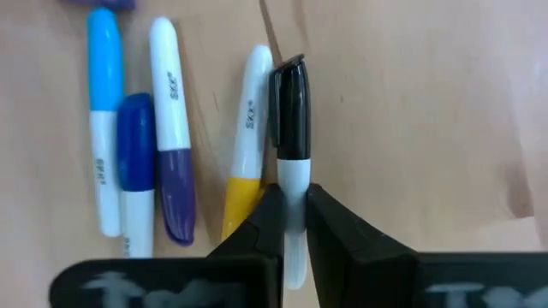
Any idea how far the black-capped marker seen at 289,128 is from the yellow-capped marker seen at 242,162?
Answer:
The straight-line distance between the black-capped marker seen at 289,128 and the yellow-capped marker seen at 242,162 is 2.2 centimetres.
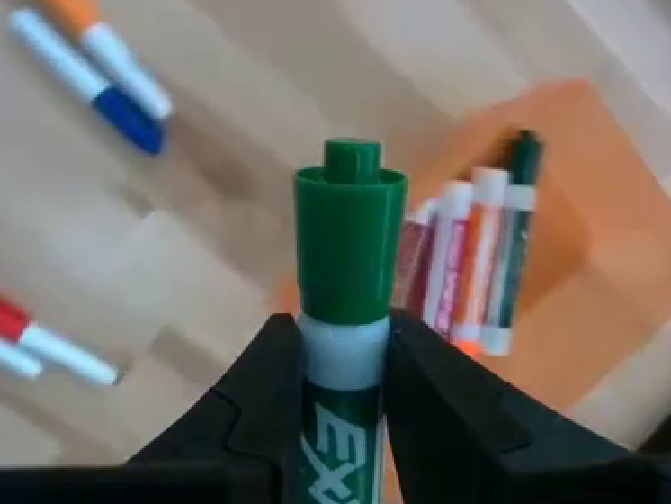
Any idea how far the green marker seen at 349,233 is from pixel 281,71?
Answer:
The straight-line distance between the green marker seen at 349,233 and pixel 281,71 is 21.9 centimetres.
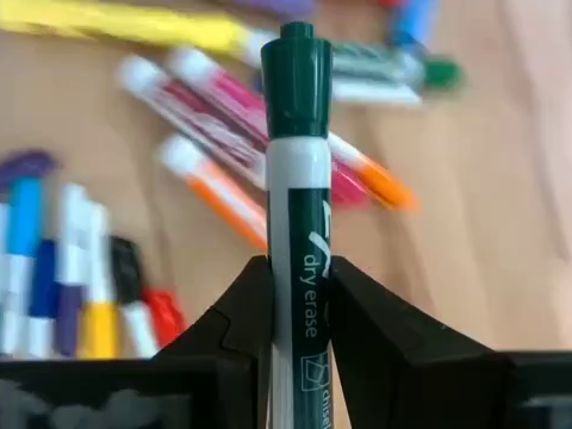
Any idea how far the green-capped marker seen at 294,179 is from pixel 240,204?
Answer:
The straight-line distance between the green-capped marker seen at 294,179 and pixel 240,204 is 12.1 centimetres.
